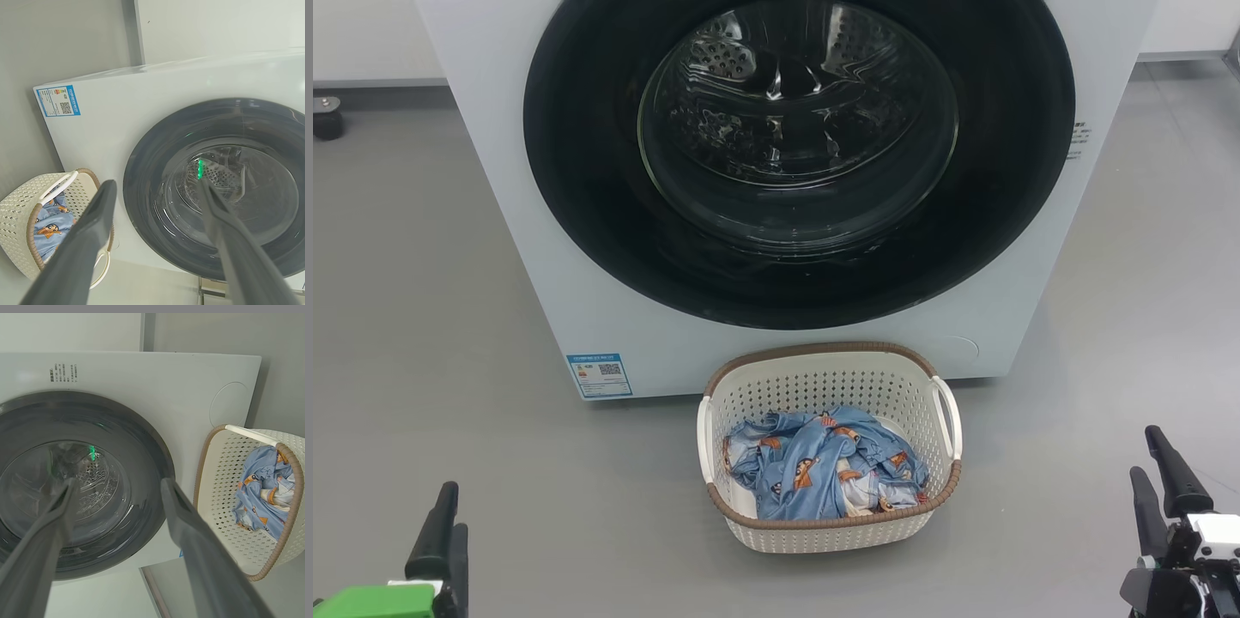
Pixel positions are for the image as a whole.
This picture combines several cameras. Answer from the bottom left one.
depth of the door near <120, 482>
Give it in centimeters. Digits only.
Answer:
44.2
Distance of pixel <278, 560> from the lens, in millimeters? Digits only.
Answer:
365
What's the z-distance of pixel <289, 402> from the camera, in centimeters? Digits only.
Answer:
46.2
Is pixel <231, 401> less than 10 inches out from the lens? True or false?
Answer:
false
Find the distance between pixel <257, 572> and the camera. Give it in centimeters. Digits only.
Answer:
43.5
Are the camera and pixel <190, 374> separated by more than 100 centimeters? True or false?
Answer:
false
